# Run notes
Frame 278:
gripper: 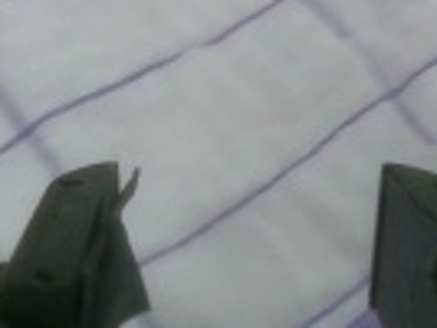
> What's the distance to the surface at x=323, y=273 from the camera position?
approx. 17.3 cm
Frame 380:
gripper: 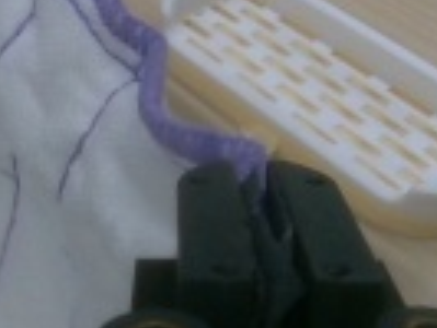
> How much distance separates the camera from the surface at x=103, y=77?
approx. 16.8 cm
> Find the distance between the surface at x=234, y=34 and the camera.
approx. 32.5 cm
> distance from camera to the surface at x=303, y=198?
approx. 9.7 cm
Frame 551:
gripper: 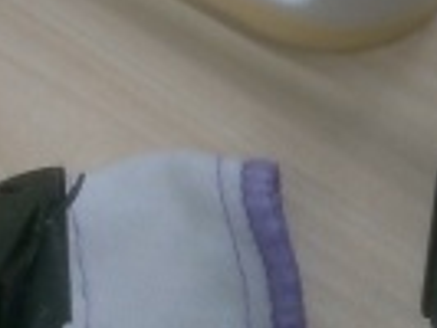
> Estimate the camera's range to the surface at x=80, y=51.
approx. 17.8 cm
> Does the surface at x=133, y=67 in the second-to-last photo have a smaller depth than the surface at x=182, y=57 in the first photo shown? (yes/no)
yes
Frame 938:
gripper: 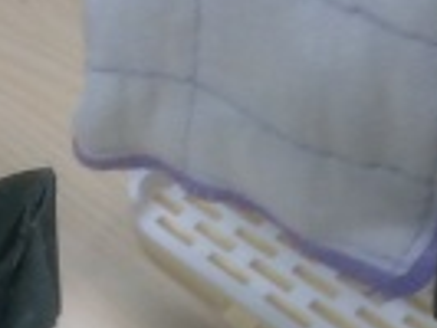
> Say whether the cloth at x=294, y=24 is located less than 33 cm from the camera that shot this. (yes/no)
yes
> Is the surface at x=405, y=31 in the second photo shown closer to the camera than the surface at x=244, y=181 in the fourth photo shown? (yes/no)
no
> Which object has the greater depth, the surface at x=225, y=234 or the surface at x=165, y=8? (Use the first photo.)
the surface at x=165, y=8
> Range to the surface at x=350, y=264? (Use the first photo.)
approx. 17.5 cm
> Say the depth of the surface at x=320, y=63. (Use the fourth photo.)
approx. 18.7 cm
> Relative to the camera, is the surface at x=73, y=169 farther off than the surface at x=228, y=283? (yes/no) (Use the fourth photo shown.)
yes
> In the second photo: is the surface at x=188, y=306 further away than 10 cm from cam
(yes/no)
no
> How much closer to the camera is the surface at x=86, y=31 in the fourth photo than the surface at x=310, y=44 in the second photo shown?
10.0 cm
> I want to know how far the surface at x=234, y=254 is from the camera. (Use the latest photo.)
approx. 30.8 cm
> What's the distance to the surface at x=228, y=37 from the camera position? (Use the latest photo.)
approx. 20.2 cm
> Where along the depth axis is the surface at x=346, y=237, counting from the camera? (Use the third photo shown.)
approx. 15.6 cm
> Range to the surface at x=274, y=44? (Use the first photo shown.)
approx. 20.2 cm
